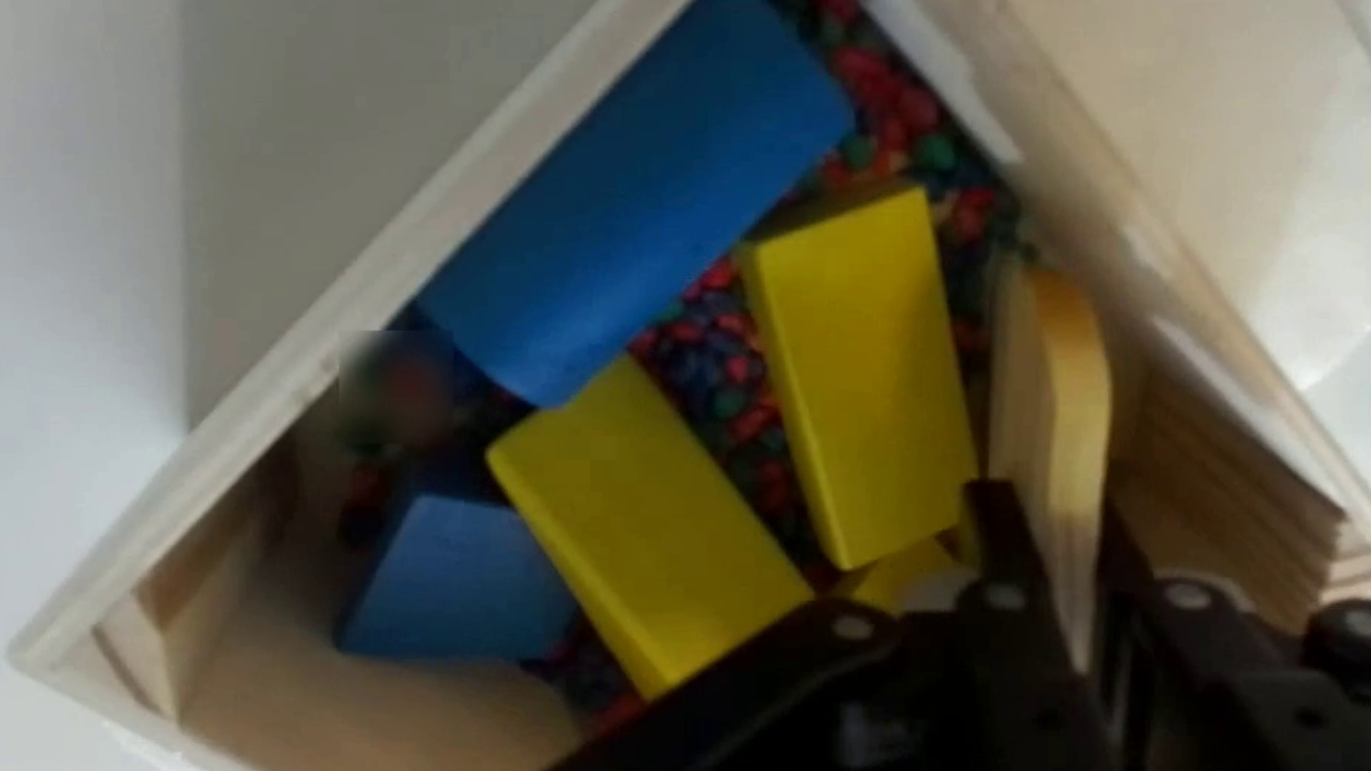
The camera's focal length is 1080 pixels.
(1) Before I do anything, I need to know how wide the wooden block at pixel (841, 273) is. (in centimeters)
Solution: 2.9
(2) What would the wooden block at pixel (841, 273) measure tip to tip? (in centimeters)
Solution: 5.8
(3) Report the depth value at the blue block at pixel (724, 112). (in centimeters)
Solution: 14.0
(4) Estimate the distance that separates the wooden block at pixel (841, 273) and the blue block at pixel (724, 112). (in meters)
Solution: 0.033
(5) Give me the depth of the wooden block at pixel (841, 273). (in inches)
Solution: 6.5
